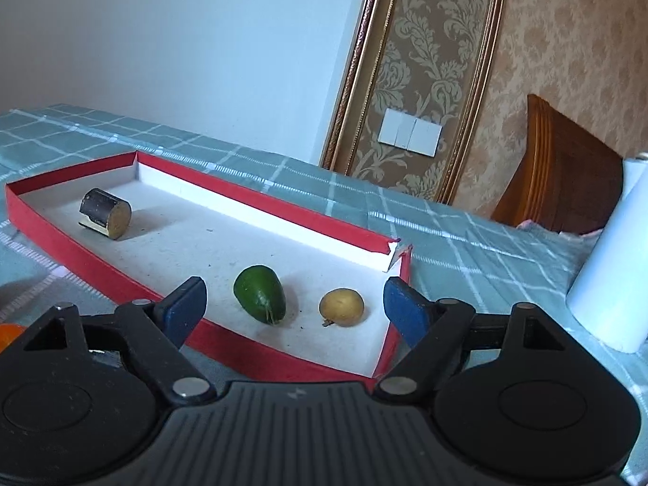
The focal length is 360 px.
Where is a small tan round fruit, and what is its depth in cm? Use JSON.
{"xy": [342, 307], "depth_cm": 22.7}
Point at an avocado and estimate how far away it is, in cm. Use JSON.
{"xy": [258, 289], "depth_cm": 22.1}
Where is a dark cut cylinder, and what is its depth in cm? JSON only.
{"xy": [105, 212], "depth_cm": 24.4}
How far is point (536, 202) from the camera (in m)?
0.89
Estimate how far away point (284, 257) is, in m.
0.31
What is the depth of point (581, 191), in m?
0.97
